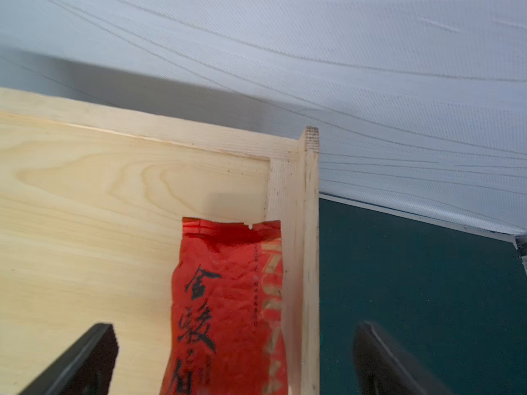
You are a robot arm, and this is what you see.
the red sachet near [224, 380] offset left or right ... 0.2 cm to the left
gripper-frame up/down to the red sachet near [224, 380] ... 2.9 cm down
